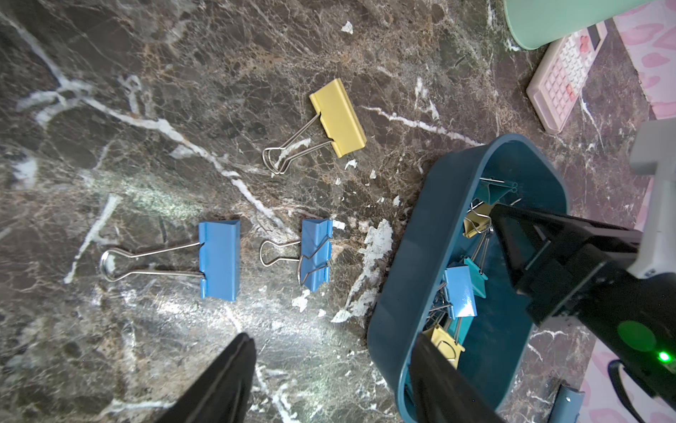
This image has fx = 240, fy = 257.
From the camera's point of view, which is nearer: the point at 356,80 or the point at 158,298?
the point at 158,298
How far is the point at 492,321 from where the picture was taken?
approx. 0.279m
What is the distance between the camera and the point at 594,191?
approx. 0.429m
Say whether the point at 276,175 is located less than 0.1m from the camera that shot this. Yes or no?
no
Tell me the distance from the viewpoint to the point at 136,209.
approx. 0.147m
